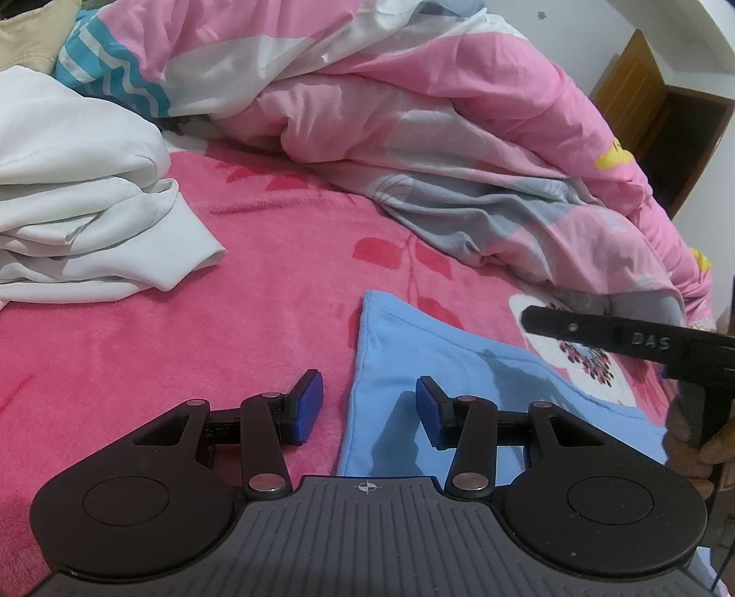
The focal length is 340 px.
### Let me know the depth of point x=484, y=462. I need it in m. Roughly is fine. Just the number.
0.07

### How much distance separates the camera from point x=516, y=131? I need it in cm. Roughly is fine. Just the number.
32

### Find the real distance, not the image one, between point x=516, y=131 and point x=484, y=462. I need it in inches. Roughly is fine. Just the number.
14

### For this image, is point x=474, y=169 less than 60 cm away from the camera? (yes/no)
yes

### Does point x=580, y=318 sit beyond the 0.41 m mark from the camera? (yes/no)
no

